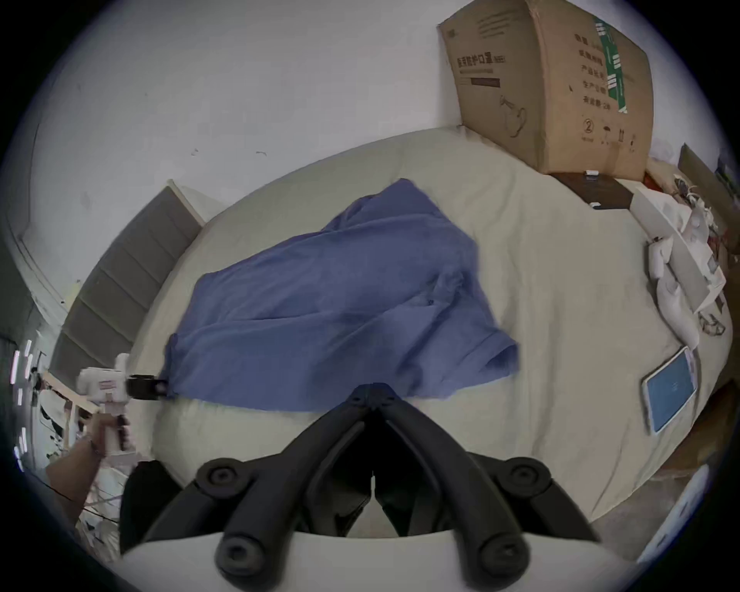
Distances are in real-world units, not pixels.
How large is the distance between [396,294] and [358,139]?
888mm

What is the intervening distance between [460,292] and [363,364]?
0.462 feet

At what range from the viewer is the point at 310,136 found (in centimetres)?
78.9

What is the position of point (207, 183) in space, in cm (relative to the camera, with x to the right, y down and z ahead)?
(-89.9, -62.5, 88.4)

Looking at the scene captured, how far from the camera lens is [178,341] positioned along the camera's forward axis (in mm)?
371

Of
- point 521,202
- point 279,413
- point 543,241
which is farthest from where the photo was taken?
point 521,202

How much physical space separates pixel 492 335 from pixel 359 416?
0.594 feet

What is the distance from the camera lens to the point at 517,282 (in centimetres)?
23.8

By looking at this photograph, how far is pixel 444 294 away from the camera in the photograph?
248 mm

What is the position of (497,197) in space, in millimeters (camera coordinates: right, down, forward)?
(245, -190, 346)

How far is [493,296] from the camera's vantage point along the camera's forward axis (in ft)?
0.78

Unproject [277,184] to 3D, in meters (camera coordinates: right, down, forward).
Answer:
(-0.420, -0.506, 0.855)

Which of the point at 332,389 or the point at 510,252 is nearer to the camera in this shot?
the point at 332,389

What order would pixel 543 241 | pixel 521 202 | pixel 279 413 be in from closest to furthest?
1. pixel 279 413
2. pixel 543 241
3. pixel 521 202

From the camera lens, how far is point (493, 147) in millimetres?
497

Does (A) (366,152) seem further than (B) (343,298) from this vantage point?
Yes

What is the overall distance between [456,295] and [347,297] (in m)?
0.14

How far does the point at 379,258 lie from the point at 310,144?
0.86m

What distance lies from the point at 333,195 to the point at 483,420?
22.54 inches

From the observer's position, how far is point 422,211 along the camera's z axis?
0.35 metres

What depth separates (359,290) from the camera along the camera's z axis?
301 mm

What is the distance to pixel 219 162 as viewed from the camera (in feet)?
2.66

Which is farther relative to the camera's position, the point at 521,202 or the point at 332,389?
the point at 521,202
